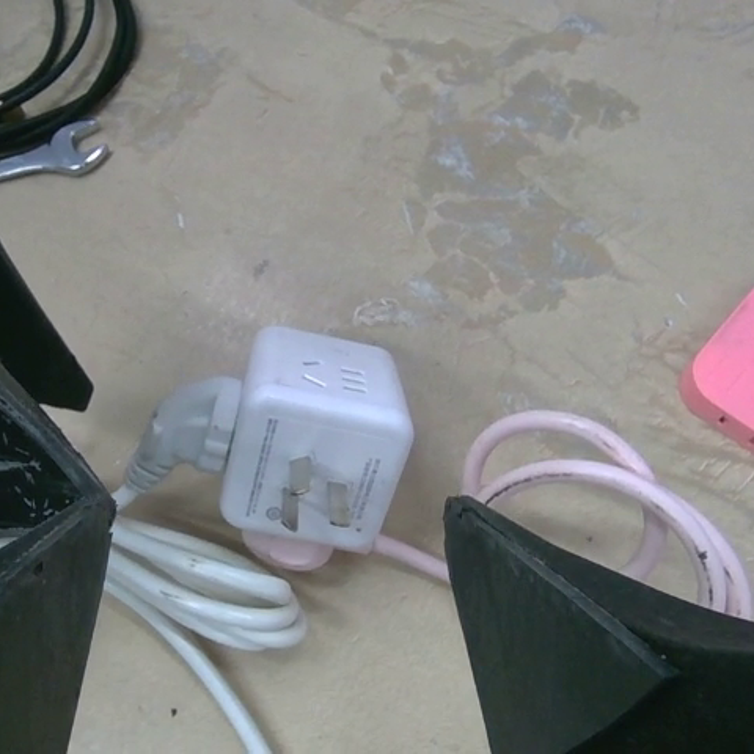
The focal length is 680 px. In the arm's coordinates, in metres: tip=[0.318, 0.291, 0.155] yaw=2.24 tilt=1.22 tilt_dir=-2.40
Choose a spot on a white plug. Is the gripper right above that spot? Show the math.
White plug: pixel (321, 439)
Spot straight below the gripper: (346, 583)
Error right in the image ≈ 0.002 m
Error up in the image ≈ 0.036 m
Image right, in the arm's axes = (cos(yaw), sin(yaw)) = (cos(2.24), sin(2.24)) = (-0.620, 0.784)
Image up, in the arm's axes = (-sin(yaw), cos(yaw)) = (-0.784, -0.620)
Move = error right × image right + error up × image up = 0.002 × (-0.620, 0.784) + 0.036 × (-0.784, -0.620) = (-0.029, -0.021) m
Target = tip + move = (0.318, 0.291) + (-0.029, -0.021) = (0.289, 0.270) m
Distance to move = √((-0.029)² + (-0.021)²) = 0.036 m
Lined up (within 0.02 m)? 0.036 ≥ 0.02, so no
